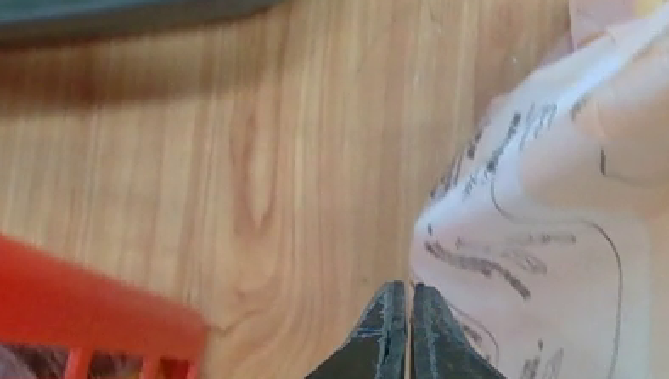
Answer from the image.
(1) is the point at 157,17 closer than 67 centimetres to the camera
A) Yes
B) No
Solution: A
(2) Tell me the distance between the camera and the point at 168,9.
A) 26.8 centimetres
B) 17.3 centimetres
Solution: A
(3) Would you say the point at 440,33 is behind the point at 36,267, depth-wise, from the camera's view?
A) No
B) Yes
Solution: B
(4) Note to self: check how much farther the point at 126,102 is from the camera than the point at 376,354.
A) 22.4 centimetres
B) 14.2 centimetres
Solution: A
